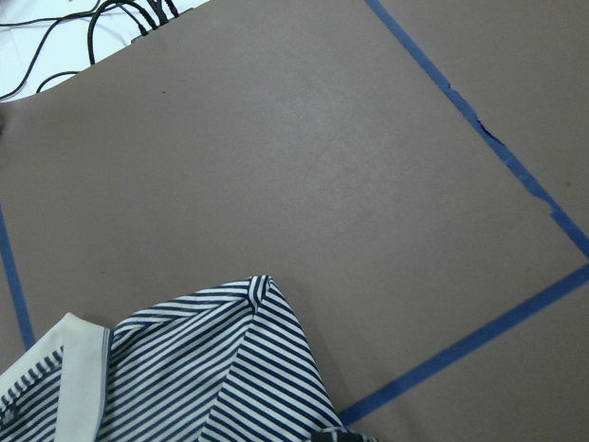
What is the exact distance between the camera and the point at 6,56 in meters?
0.636

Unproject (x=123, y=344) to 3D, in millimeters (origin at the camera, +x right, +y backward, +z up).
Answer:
(-128, -329, -93)

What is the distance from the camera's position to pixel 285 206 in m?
0.357

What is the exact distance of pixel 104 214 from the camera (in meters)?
0.383

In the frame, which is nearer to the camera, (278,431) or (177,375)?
(278,431)

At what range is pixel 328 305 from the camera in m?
0.322

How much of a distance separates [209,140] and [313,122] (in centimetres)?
9.4

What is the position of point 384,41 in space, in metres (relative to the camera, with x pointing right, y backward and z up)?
(0.082, -0.399, 0.164)

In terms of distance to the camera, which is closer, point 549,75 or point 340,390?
point 340,390

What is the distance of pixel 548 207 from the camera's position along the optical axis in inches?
12.58

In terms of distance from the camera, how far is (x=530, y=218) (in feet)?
1.045

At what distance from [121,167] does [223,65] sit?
13.5cm

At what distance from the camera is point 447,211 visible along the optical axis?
332 mm

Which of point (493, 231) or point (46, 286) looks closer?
point (493, 231)

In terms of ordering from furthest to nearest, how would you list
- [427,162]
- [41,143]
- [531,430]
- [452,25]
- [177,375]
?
[41,143], [452,25], [427,162], [177,375], [531,430]

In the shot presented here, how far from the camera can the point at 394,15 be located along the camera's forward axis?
1.336 ft

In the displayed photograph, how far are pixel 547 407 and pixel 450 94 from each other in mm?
244

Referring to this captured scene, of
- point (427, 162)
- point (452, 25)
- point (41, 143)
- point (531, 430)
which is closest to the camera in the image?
point (531, 430)

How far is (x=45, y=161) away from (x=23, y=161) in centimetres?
2.4

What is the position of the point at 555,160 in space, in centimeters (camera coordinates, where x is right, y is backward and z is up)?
(19.8, -33.1, 4.6)

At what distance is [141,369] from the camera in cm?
32.5

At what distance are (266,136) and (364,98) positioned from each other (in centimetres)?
9.2

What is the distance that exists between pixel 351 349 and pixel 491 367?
0.303ft
